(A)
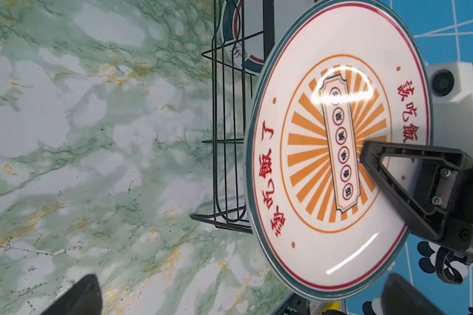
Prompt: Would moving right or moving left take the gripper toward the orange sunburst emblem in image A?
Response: right

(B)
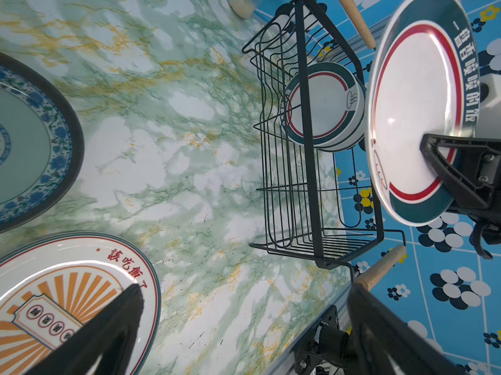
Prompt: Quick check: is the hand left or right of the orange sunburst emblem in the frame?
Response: right

